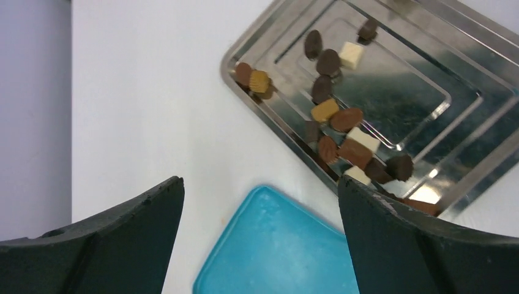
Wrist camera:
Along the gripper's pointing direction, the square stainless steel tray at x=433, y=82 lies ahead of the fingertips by 17 cm.
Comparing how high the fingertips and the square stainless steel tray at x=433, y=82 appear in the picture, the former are lower.
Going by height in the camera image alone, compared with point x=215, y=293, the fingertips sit higher.
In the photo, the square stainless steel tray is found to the right of the gripper.
